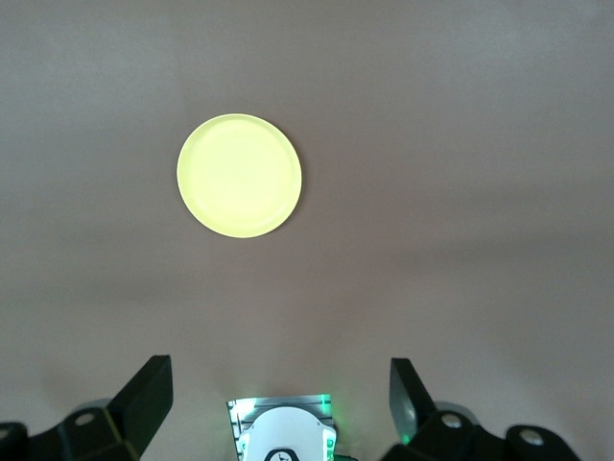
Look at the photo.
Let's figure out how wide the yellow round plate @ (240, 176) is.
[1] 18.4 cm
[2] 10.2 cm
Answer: [1]
